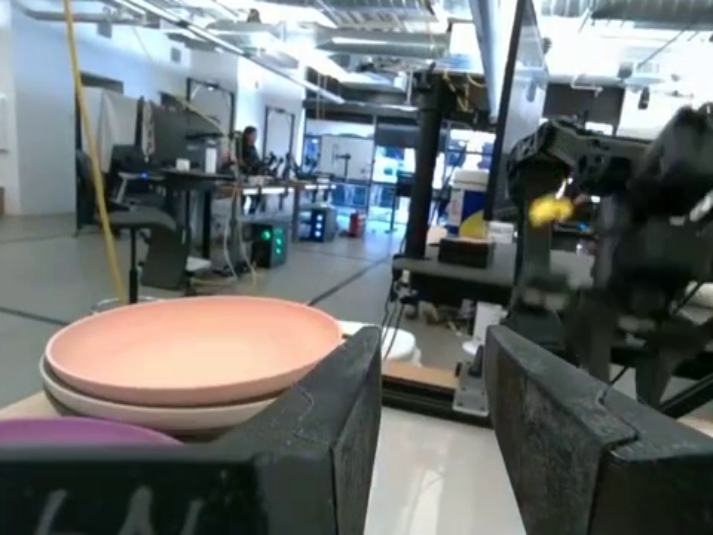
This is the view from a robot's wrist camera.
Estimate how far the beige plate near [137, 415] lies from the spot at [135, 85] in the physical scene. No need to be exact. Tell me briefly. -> Just about 611 cm.
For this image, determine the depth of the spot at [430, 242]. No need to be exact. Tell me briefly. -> The camera is 109 cm from the spot at [430, 242].
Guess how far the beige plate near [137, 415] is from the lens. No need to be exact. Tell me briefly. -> It's 27 cm away.
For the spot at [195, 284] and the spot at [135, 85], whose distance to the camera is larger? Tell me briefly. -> Farther: the spot at [135, 85]
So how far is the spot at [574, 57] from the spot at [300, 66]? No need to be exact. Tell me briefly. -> It's about 311 cm.
